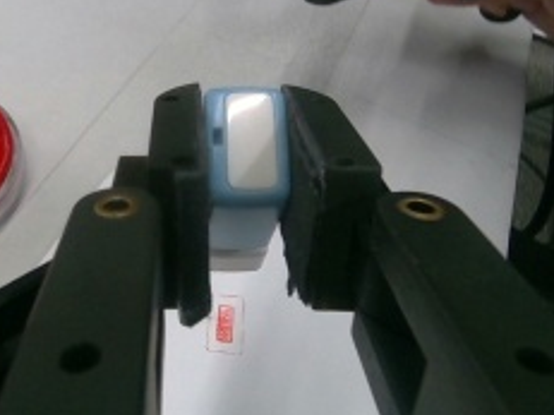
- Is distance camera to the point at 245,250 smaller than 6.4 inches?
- yes
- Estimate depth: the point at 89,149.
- 9.1 inches
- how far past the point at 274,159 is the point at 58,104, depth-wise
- 5.4 inches
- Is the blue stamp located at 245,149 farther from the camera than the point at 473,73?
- no
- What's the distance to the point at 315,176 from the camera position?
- 3.5 inches
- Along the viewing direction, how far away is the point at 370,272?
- 3.4 inches
